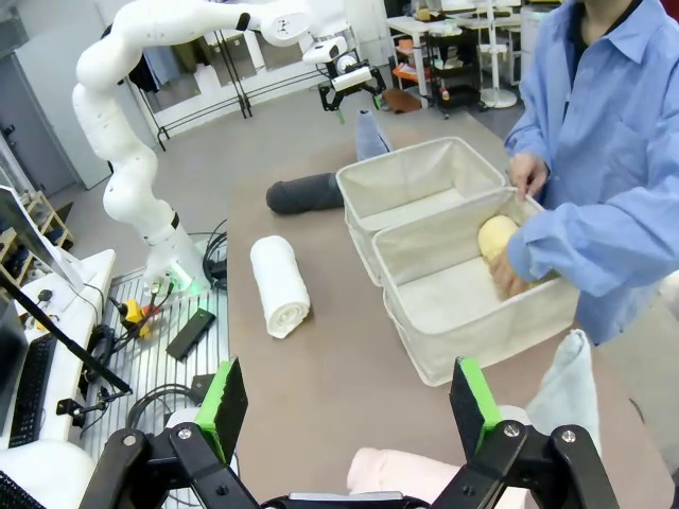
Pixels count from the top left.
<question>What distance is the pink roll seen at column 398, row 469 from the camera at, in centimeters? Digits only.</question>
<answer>41.1</answer>
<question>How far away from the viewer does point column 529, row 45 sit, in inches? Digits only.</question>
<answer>96.7</answer>
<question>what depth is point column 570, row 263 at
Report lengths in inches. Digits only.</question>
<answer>16.4</answer>
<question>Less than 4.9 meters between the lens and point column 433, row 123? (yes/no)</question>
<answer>yes</answer>
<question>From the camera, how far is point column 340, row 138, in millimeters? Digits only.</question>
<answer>3025</answer>
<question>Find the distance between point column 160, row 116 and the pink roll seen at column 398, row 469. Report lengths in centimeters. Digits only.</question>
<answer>449.5</answer>
